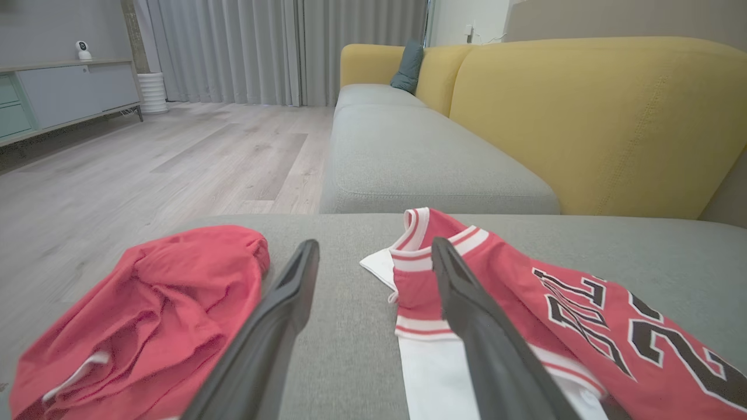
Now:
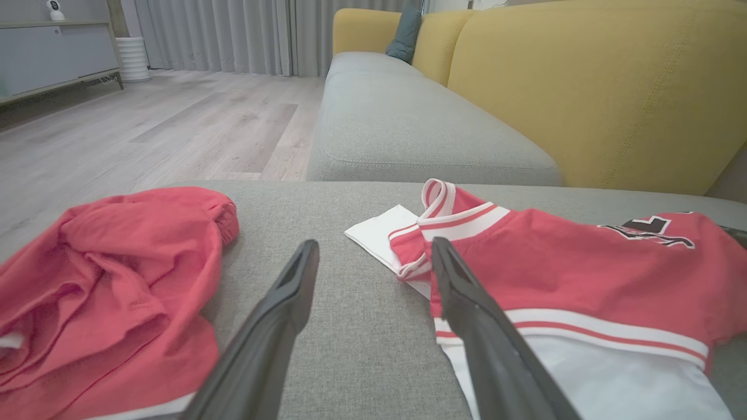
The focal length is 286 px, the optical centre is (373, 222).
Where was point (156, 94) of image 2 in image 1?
[174, 125]
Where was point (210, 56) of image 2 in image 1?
[225, 89]
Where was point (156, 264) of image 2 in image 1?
[210, 293]
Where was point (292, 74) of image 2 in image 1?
[301, 105]
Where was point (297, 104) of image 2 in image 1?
[307, 133]
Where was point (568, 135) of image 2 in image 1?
[563, 164]
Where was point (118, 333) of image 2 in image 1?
[188, 350]
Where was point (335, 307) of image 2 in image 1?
[354, 328]
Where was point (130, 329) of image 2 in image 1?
[197, 346]
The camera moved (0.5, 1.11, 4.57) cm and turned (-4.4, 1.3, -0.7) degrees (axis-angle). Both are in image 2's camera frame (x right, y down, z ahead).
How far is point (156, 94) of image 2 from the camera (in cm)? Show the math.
Same point in image 1: (174, 125)
Lens distortion: small
With the camera's turn undone = (174, 125) rotated by (4.4, -1.3, 0.7) degrees = (159, 95)
Parallax in x = 159 - 156 = 3 px, too small to triangulate
Depth by eye: about 221.7 cm
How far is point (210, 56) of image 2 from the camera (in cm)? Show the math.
Same point in image 1: (225, 89)
Lens distortion: small
With the camera's turn undone = (225, 89) rotated by (4.4, -1.3, 0.7) degrees = (212, 57)
Parallax in x = 212 - 210 = 2 px, too small to triangulate
Depth by eye: about 316.8 cm
